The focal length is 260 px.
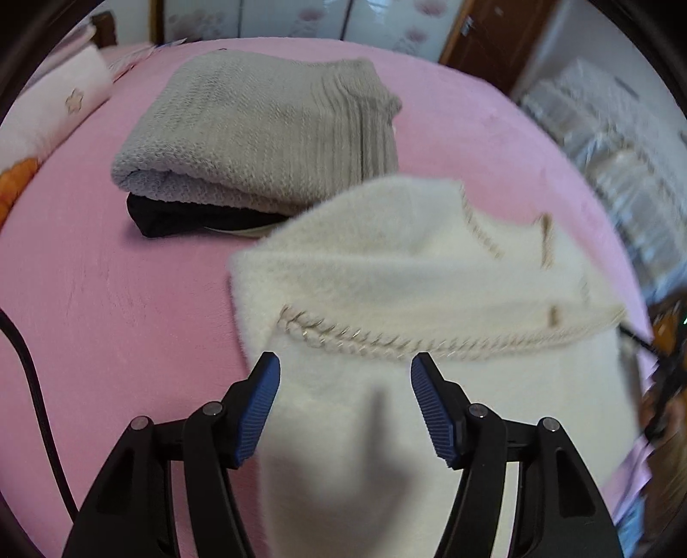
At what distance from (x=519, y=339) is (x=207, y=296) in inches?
10.11

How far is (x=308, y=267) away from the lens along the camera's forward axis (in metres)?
0.17

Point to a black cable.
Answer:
[34,386]

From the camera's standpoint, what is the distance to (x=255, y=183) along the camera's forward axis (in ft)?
0.57

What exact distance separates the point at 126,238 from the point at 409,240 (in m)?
0.26

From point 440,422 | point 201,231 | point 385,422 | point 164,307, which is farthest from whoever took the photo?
point 201,231

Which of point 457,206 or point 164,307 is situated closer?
point 164,307

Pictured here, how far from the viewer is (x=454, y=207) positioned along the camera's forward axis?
247 millimetres

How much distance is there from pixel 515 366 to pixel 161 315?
0.943ft

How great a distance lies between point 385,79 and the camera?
50.6 centimetres

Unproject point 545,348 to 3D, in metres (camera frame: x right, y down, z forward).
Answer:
(0.195, 0.054, 0.192)

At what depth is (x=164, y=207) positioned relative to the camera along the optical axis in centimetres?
17.9

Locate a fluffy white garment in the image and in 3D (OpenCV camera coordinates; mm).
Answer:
[387, 274], at (30, -11, 175)

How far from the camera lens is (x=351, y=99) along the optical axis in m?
0.21

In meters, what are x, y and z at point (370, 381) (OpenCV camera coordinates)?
(0.018, 0.055, 0.155)

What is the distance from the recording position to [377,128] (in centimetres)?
19.6

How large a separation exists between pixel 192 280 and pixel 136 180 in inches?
3.85

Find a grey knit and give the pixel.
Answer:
(265, 125)

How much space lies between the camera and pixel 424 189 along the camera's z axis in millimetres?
199

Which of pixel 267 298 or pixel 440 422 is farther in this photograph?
pixel 267 298
